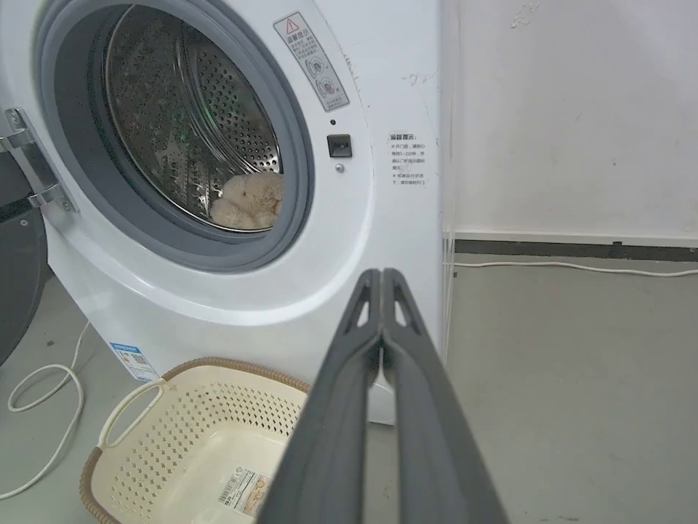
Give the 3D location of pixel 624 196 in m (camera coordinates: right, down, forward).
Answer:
(0.623, -0.148, 0.756)

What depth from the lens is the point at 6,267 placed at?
1.510 ft

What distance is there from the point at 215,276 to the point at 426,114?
1.195 ft

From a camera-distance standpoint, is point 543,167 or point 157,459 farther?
point 543,167

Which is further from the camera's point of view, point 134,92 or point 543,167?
point 543,167

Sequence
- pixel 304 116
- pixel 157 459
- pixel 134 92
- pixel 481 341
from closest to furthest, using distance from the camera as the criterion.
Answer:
pixel 304 116 < pixel 134 92 < pixel 157 459 < pixel 481 341

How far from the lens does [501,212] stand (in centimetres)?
86.8

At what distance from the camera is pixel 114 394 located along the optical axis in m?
0.765

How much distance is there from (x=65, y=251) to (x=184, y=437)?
0.346 m

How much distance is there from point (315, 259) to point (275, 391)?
249 mm

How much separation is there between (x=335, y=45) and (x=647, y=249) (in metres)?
0.888

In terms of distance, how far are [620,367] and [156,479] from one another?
0.804 m

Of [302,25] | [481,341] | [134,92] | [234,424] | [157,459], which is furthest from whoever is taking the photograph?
[481,341]

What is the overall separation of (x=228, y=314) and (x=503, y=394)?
0.488 meters

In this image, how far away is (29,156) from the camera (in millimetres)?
461

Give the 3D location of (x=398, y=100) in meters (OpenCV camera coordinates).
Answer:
(0.040, -0.130, 0.283)

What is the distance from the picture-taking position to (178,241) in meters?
0.520

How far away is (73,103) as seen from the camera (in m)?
0.435

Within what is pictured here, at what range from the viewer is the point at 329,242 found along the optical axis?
0.412 meters

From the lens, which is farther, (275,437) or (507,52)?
(507,52)

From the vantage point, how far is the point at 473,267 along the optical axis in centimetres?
91.5

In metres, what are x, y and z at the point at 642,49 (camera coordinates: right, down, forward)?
(0.549, -0.398, 0.608)

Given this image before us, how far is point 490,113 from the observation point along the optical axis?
753mm
